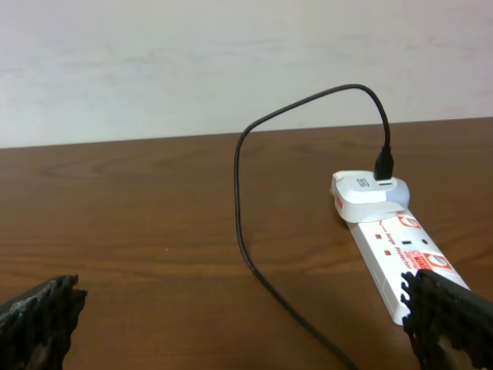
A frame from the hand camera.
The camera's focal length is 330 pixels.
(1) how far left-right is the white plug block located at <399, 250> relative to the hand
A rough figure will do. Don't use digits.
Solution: right by fourteen centimetres
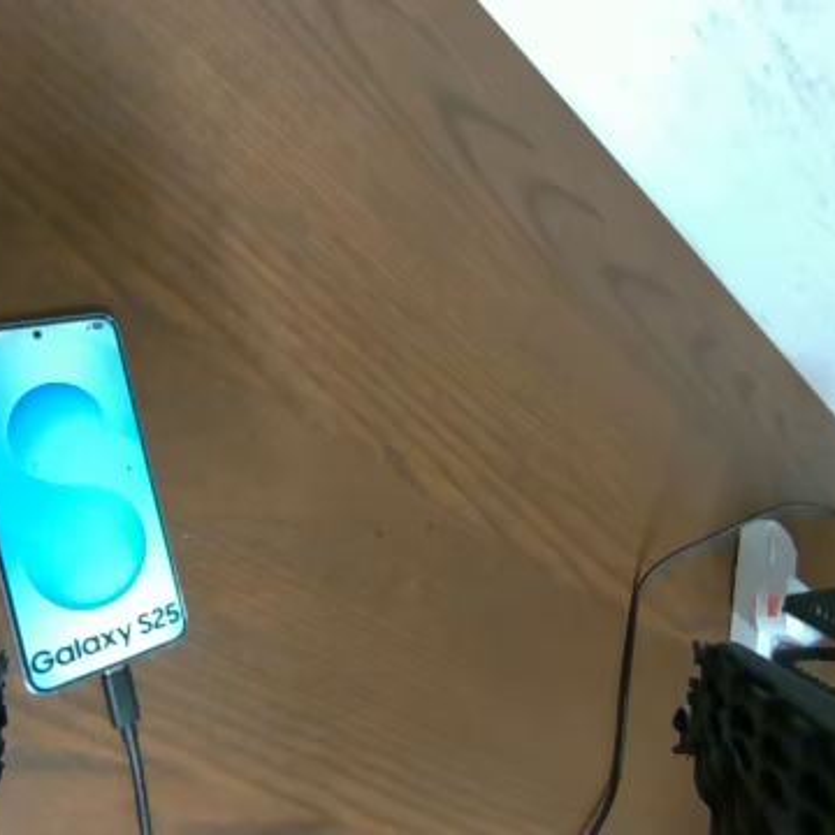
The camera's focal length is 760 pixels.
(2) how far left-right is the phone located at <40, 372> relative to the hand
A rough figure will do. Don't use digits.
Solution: left by twelve centimetres
